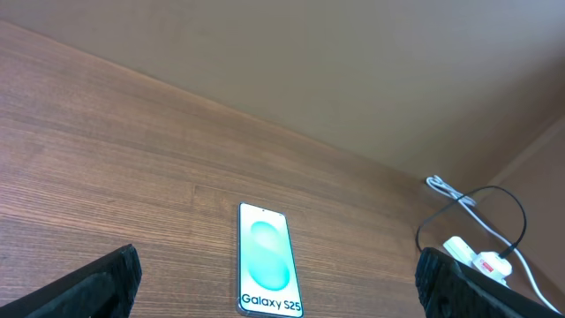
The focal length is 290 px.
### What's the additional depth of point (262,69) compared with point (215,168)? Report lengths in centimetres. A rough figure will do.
17 cm

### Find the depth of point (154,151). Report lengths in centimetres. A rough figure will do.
38 cm

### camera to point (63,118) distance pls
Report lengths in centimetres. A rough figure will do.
35 cm

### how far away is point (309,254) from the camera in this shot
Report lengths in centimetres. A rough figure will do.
37 cm

